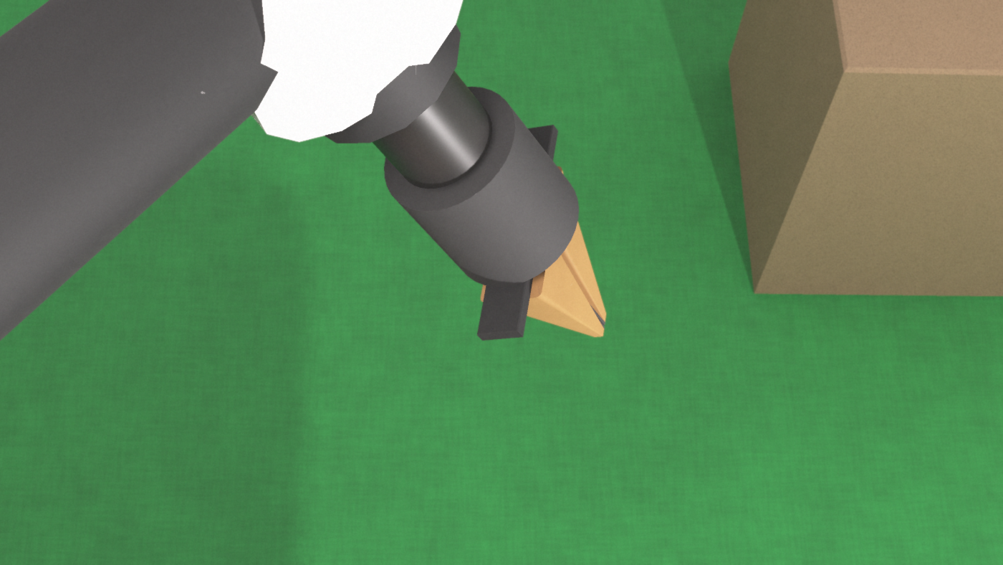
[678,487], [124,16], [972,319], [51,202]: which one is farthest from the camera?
[972,319]

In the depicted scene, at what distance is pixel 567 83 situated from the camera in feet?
7.515

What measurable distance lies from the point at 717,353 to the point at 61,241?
5.468ft

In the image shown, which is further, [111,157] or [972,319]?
[972,319]

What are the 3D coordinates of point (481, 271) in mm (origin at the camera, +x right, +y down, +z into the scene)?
(-9, -5, 710)

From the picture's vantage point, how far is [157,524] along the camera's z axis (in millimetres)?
1943

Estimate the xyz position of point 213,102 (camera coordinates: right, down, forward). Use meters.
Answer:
(-0.090, -0.056, 0.527)

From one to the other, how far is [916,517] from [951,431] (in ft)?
0.415

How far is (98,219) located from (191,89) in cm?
5.1

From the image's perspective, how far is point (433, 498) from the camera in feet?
6.500

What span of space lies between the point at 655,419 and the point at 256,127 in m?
0.655

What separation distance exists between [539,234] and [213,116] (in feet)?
0.665

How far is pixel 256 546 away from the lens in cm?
193.8

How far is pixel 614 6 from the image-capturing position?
2.361 metres

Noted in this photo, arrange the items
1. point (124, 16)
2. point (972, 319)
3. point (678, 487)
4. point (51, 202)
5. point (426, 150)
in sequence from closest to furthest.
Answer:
1. point (51, 202)
2. point (124, 16)
3. point (426, 150)
4. point (678, 487)
5. point (972, 319)

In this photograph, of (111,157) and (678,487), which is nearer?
(111,157)

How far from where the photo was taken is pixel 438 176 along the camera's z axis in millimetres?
666

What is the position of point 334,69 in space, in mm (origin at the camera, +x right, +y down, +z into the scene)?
(-57, -73, 574)

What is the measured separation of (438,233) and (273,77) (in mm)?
154

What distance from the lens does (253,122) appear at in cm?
222.6

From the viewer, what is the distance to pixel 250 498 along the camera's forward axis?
1.966 metres

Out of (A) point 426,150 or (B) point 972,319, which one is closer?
(A) point 426,150

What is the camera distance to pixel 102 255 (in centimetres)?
211.2
